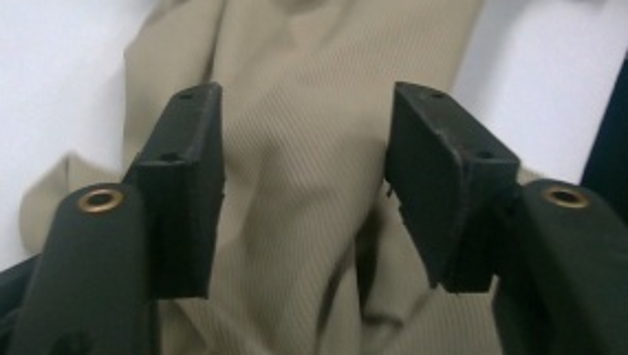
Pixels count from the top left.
**Estimate how far from the lens pixel <322, 73> is. A rough figure will do.**
0.15 meters

**Is pixel <278, 234> nearer the camera than pixel <170, 208>, or is it the reverse?**
pixel <170, 208>

**I'd like the distance from the camera to pixel <20, 153>. A rough figure will do.**
0.15 meters

**the depth at pixel <100, 102>? A rough figure will do.**
0.17 meters

**How far away does pixel <272, 305> sit from the point where this was shot? A rough figure will do.**
0.11 meters

**the depth at pixel <371, 157>? A rough figure will do.**
0.13 meters

**Estimate how far pixel <20, 153> lies from pixel <322, 73> in the physical scene. A rough figure will do.**
0.10 meters

